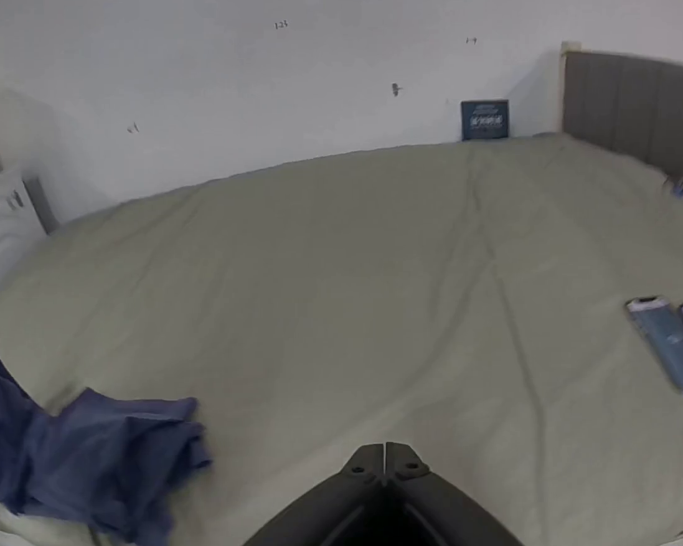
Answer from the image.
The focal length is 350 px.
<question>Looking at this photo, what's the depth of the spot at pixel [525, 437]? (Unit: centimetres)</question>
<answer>Its depth is about 25.6 cm.</answer>
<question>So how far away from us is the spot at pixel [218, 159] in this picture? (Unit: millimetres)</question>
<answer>It's roughly 1232 mm from the lens.</answer>
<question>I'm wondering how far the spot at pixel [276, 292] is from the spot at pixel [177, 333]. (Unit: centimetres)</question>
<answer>The distance is about 15.3 cm.</answer>
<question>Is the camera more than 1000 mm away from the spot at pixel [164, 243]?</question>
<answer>No</answer>
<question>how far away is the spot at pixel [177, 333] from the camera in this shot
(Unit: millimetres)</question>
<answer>Looks like 459 mm.</answer>
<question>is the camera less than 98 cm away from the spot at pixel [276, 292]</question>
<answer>Yes</answer>
